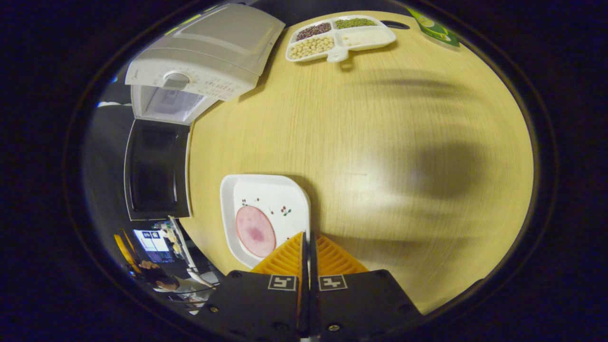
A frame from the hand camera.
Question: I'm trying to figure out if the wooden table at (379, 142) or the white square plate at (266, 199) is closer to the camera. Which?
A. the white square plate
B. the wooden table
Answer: B. the wooden table

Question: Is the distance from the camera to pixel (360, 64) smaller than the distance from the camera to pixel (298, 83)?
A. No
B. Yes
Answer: B. Yes

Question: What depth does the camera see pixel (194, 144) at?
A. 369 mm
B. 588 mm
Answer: A. 369 mm

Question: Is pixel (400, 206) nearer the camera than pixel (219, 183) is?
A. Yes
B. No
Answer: A. Yes

